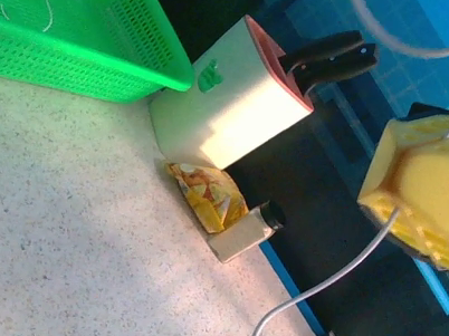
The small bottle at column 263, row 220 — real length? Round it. 11 cm
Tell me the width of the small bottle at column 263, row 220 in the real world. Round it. 4 cm
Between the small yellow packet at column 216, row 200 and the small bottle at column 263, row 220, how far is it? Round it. 7 cm
